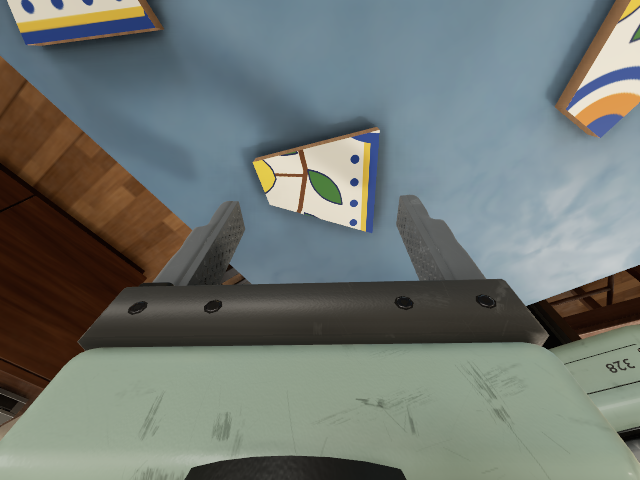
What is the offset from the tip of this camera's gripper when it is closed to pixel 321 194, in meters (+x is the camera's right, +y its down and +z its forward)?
(0.002, -0.014, 0.018)

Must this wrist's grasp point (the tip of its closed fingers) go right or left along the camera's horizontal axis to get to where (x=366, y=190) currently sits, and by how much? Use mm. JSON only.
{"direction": "right", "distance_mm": 31}

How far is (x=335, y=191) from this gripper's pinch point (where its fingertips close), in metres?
0.025

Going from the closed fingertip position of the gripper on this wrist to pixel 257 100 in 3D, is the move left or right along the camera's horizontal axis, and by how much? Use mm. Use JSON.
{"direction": "left", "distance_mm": 36}

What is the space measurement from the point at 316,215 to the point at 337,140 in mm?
52

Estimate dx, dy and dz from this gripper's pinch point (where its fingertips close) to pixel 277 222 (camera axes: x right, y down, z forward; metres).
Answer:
(-0.031, 0.003, 0.041)

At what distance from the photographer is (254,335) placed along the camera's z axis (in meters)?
0.064

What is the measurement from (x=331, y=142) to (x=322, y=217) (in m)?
0.051

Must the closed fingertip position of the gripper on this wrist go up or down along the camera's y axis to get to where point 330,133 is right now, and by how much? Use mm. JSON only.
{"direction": "up", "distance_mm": 50}

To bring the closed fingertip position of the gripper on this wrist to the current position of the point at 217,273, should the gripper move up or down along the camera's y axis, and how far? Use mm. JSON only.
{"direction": "down", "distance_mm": 32}

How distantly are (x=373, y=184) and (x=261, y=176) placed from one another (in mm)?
72

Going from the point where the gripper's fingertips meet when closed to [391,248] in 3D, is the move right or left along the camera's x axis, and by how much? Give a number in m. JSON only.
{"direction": "right", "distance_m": 0.057}

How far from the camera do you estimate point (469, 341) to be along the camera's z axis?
0.205 feet

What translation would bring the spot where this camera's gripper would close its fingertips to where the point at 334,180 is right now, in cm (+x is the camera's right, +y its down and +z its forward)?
(1.0, -2.2, 1.2)

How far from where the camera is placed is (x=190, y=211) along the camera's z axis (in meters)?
0.200

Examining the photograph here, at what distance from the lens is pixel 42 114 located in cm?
92.9

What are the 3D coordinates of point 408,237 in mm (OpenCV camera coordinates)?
(45, -1, 139)

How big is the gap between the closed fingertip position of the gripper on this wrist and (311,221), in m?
0.040

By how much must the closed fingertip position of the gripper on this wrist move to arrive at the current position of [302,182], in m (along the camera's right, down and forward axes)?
(-0.011, -0.021, 0.013)

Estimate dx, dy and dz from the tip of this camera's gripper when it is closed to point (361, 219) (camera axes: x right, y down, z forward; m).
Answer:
(0.030, 0.002, 0.028)
